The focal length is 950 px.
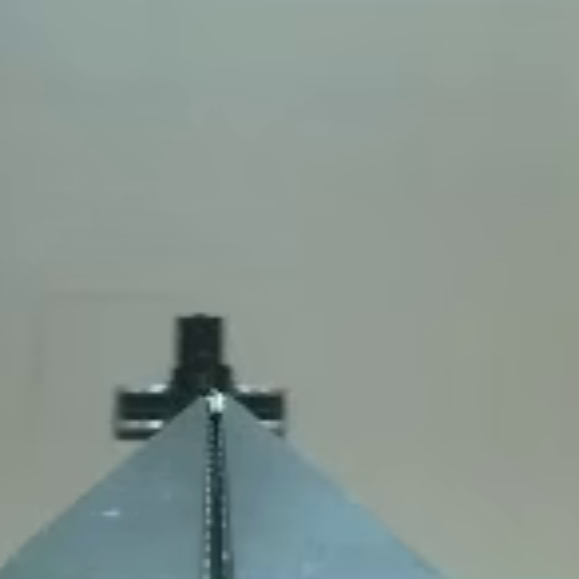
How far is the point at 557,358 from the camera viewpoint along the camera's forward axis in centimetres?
44.1

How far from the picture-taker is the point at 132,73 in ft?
1.429

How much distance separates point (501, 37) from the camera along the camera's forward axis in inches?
17.58

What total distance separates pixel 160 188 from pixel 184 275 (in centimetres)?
4.2

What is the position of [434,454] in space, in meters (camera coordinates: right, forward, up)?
(0.064, 0.435, -0.073)

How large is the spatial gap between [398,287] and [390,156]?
0.197ft

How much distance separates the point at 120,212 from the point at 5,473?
5.12 inches

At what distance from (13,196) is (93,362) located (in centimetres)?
8.5

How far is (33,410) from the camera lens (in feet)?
1.401

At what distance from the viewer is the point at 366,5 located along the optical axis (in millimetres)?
444

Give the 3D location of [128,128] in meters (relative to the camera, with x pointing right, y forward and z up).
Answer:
(-0.074, 0.434, 0.074)

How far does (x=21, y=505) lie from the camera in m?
0.425

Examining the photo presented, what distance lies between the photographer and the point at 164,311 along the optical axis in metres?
0.431

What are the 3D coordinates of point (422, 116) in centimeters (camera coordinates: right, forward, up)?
(6.1, 44.3, 7.9)

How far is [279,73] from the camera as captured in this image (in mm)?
439

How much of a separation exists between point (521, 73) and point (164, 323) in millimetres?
200

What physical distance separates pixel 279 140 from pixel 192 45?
0.060 m

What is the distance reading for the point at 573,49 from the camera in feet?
1.473
